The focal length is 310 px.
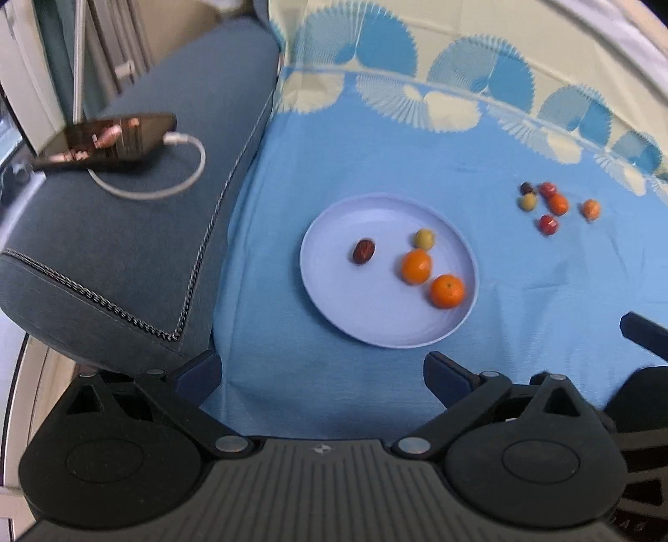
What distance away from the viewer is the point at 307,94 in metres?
0.563

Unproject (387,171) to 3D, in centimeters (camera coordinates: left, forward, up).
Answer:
(-9.6, 44.9, 16.3)

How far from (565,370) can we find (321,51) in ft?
2.275

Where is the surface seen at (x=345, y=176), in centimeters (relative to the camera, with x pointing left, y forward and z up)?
(-3.0, 43.9, 15.0)

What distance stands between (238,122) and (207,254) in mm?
202

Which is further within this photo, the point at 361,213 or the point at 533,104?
the point at 533,104

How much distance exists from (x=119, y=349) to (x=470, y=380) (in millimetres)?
224

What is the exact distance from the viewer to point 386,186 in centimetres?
43.1

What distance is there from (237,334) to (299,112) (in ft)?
1.442

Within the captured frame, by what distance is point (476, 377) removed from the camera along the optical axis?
0.098 metres

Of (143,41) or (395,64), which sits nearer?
(395,64)

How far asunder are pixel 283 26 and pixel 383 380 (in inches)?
26.34

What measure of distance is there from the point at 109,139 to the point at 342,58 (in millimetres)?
511

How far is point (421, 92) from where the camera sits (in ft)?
1.853

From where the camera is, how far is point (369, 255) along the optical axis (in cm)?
34.4

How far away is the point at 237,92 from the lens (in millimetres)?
370

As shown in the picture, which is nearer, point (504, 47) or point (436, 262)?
point (436, 262)

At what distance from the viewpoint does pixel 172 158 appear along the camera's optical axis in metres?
0.247

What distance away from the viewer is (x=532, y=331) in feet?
0.994

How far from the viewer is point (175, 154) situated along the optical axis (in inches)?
9.88

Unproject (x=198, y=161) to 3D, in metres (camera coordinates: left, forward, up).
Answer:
(0.122, 0.266, 0.113)

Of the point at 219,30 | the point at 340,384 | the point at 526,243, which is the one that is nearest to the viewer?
the point at 340,384

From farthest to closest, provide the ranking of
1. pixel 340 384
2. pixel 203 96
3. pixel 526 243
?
pixel 526 243
pixel 203 96
pixel 340 384
